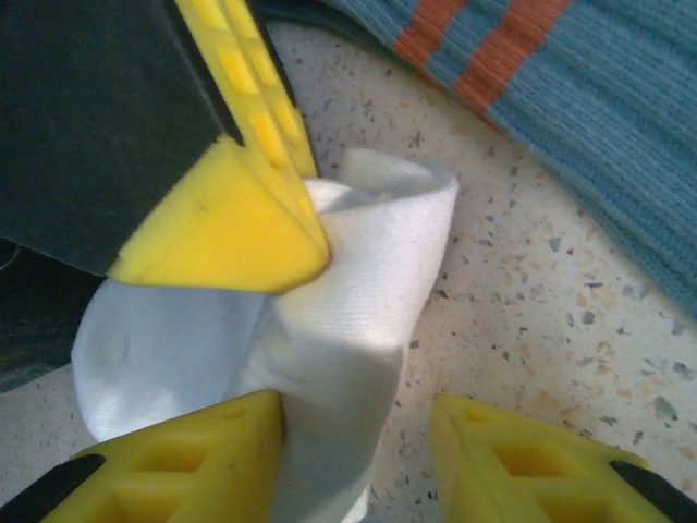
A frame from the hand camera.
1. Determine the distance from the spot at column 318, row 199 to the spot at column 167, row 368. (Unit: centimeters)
Roughly 10.2 centimetres
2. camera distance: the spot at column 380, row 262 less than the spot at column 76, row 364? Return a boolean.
True
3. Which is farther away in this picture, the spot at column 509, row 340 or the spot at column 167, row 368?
The spot at column 167, row 368
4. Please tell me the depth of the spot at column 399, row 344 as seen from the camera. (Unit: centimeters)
Roughly 9.4 centimetres
